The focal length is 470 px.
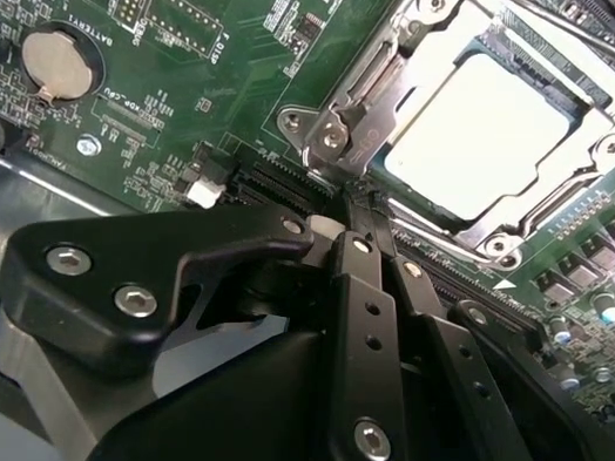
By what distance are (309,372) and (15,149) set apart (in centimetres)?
13.3

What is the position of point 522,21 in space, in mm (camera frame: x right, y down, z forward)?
(57, -55, 120)

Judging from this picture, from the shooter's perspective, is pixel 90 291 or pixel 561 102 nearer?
pixel 90 291

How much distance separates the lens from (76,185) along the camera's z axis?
6.56 inches

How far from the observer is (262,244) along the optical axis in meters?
0.100

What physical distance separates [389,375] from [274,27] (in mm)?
100

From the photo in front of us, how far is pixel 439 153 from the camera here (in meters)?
0.139

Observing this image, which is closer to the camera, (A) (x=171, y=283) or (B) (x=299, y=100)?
(A) (x=171, y=283)

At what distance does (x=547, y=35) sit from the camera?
12.2cm

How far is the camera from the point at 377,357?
0.079m

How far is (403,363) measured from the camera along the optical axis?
98 mm

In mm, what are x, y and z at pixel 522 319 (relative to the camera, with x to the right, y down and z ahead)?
(86, 35, 181)

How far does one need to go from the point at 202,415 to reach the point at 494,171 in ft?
0.378

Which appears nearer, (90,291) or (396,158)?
(90,291)

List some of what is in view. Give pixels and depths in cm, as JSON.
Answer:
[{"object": "coin battery", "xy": [59, 62], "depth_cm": 13.7}, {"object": "cpu cover", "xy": [357, 94], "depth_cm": 13.3}, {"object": "corner screw", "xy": [330, 136], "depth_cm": 14.3}]

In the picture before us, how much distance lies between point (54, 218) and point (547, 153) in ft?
0.518

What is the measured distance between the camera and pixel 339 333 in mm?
82

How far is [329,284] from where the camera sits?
10.4 cm
